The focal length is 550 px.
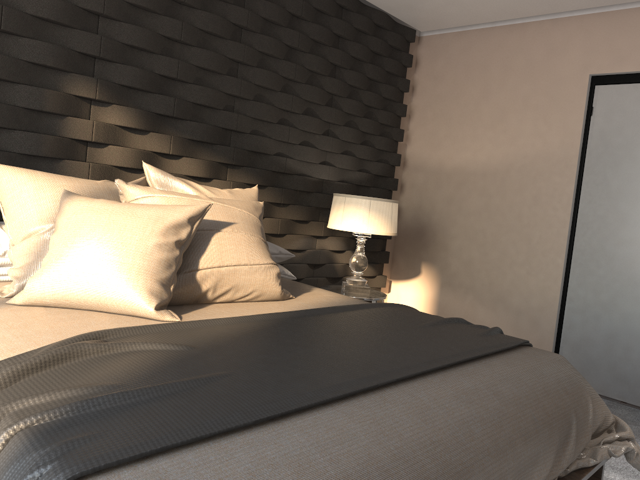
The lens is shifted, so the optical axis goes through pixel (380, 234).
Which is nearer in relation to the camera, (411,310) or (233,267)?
(233,267)

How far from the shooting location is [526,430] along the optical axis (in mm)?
1543

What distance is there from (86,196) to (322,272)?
6.80 ft

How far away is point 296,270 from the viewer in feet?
12.2

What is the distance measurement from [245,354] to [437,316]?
112 cm

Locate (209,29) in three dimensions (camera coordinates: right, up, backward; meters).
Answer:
(-0.93, 1.12, -3.01)

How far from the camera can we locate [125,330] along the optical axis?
1.46 m

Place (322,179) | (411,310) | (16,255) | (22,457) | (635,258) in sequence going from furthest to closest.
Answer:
(322,179), (635,258), (411,310), (16,255), (22,457)

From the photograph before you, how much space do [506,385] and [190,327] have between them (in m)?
0.95

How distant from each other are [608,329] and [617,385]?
14.2 inches

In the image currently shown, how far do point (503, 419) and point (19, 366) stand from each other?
1.17 m

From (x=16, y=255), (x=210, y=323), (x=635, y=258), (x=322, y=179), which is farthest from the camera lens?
(x=322, y=179)

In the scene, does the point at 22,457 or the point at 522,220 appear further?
the point at 522,220

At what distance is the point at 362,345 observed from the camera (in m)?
1.65

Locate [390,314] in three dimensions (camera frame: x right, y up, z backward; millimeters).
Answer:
(41, -314, -2153)

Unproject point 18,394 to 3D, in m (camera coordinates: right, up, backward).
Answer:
(-0.73, -0.32, -1.11)

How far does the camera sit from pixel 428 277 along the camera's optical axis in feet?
14.6

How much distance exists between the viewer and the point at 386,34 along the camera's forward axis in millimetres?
4177

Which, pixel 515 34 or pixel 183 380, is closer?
pixel 183 380

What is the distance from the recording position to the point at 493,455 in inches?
54.0

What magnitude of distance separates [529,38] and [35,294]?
3497mm

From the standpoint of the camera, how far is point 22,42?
7.74ft

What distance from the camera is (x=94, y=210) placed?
1.80 meters
